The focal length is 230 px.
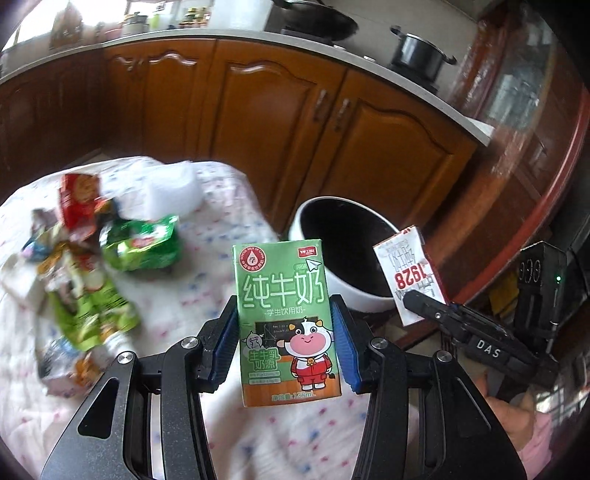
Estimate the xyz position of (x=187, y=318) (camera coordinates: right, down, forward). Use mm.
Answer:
(-89, 69, 187)

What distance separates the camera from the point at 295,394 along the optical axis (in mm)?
87

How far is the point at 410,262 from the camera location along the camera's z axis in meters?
0.19

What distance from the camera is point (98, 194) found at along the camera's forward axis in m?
0.22

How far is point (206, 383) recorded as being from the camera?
6.1 cm

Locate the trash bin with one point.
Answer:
[328,273]

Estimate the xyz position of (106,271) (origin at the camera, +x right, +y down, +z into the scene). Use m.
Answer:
(-0.185, 0.029, 0.182)

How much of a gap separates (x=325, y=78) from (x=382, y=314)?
61.7 cm

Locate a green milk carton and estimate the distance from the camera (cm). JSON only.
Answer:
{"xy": [286, 321], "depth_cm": 10.0}

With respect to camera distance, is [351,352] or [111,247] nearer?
[351,352]

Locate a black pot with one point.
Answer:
[420,52]

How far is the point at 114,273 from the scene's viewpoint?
189 millimetres

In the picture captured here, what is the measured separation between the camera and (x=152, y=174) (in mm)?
234

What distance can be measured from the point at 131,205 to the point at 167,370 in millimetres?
278

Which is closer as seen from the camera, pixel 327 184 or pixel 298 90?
pixel 298 90

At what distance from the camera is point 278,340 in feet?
0.32

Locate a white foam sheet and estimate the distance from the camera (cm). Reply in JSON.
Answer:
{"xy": [170, 192], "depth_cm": 23.5}

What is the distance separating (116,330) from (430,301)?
264 millimetres

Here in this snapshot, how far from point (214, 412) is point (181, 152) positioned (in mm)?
970

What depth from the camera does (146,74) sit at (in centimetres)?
64.8

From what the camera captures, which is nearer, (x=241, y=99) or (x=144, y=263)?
(x=144, y=263)
